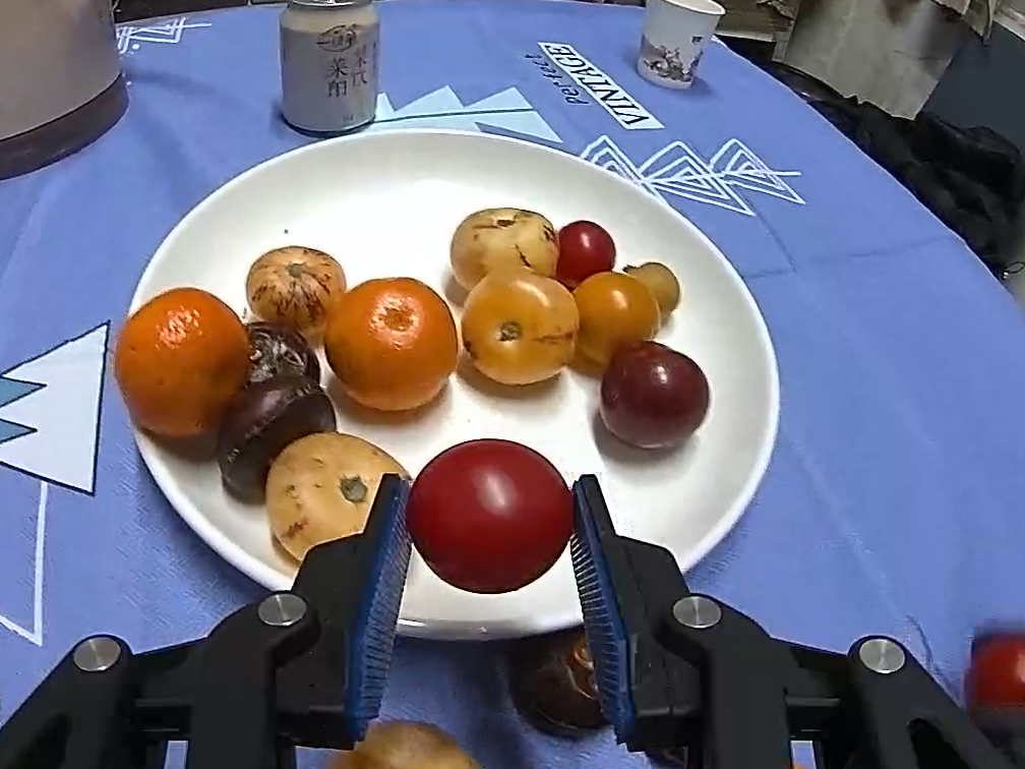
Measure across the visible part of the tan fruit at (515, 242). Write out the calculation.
Real size ≈ 4.5 cm
Opposite edges: (450, 253), (556, 236)
Size in pixels = √((556 − 450)² + (253 − 236)²) = 107 px
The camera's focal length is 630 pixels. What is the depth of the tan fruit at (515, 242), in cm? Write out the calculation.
Distance from the camera = focal length × real size ÷ size in pixels = 630 × 4.5 ÷ 107 = 26.5 cm
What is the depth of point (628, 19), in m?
0.651
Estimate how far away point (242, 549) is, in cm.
15.6
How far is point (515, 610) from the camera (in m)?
0.168
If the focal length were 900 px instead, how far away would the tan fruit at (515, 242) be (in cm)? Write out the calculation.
Distance from the camera = focal length × real size ÷ size in pixels = 900 × 4.5 ÷ 107 = 37.9 cm
